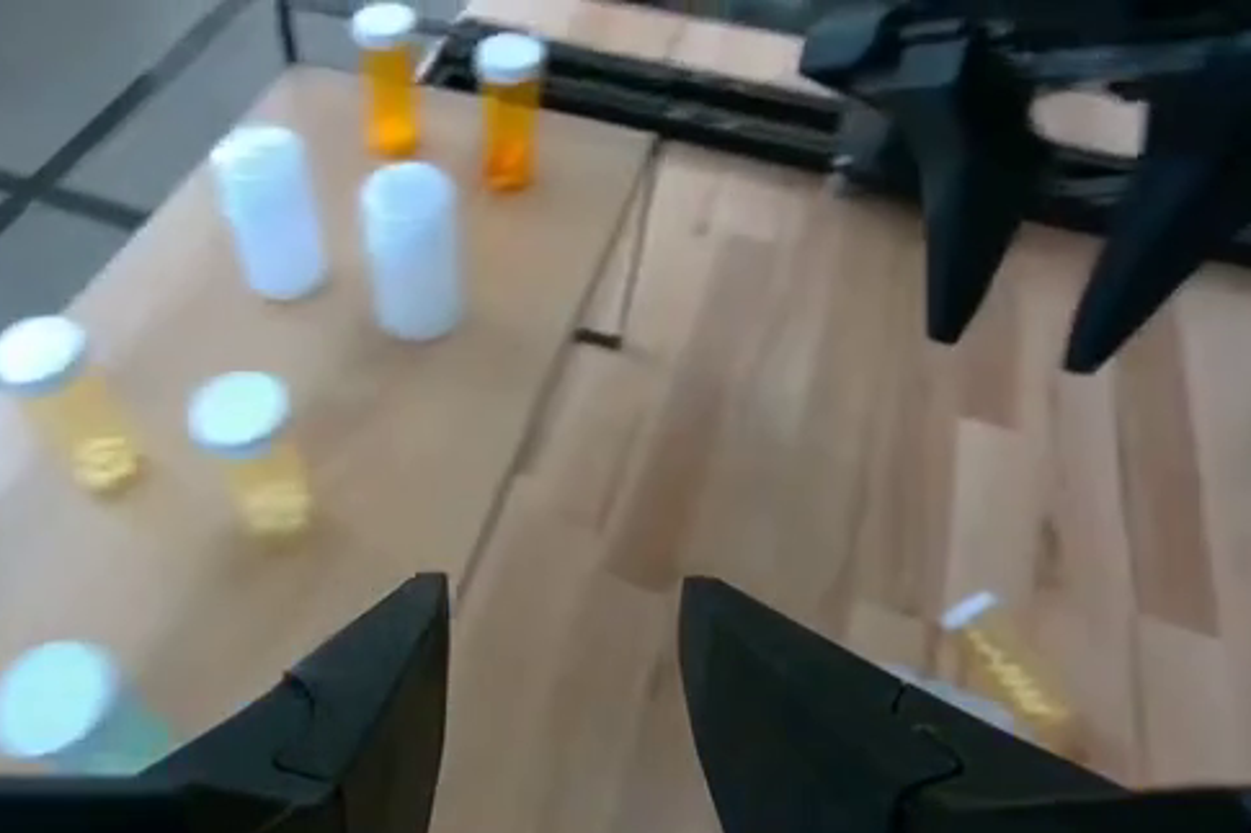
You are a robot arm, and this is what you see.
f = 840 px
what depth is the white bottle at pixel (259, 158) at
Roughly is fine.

12 inches

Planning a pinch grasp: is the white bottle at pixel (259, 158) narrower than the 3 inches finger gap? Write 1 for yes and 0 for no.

1

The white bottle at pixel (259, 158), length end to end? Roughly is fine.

3 inches

